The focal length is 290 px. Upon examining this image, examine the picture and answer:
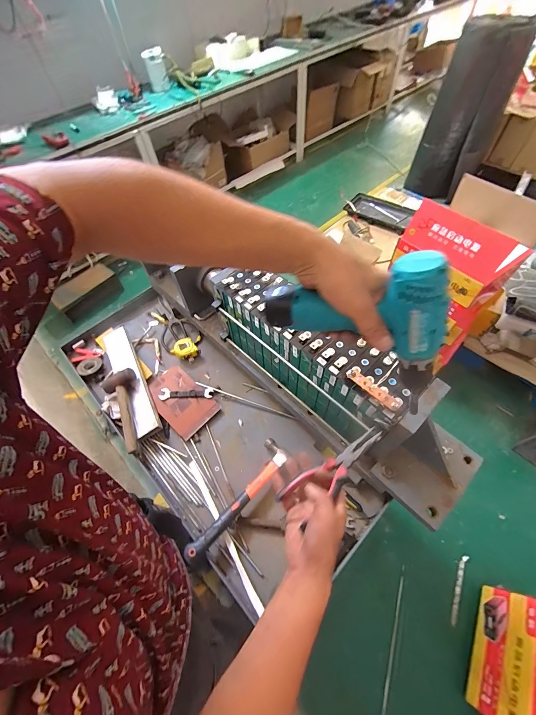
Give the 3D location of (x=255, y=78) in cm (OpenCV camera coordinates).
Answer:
(-9.4, -198.5, 211.3)

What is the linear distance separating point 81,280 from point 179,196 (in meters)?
1.99

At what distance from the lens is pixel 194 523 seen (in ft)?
2.27

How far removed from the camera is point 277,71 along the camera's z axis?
210.2cm

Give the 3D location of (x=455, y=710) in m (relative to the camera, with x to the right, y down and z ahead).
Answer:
(0.631, 1.192, 0.959)

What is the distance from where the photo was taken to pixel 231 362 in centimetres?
92.3

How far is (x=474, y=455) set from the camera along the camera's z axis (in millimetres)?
650

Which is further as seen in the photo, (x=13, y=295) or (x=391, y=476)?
(x=391, y=476)

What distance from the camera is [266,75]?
2.10m

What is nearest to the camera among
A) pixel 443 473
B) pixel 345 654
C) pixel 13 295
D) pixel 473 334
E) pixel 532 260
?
pixel 13 295

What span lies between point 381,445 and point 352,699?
3.535 ft

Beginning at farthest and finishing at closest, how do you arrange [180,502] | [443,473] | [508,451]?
[508,451] > [180,502] > [443,473]

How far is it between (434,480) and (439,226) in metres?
0.88

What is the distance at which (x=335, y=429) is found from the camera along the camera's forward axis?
0.70 metres

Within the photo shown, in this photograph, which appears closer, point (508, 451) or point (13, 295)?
point (13, 295)

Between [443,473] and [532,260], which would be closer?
[443,473]

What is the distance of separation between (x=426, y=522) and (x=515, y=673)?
78.7cm

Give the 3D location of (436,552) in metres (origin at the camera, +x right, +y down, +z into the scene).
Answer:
(0.696, 0.811, 1.192)

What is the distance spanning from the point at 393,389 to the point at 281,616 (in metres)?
0.39

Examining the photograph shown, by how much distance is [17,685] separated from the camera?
0.15m

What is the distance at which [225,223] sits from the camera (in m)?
0.26

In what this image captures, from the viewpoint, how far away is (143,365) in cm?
91.1

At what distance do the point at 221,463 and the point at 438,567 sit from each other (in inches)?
42.48
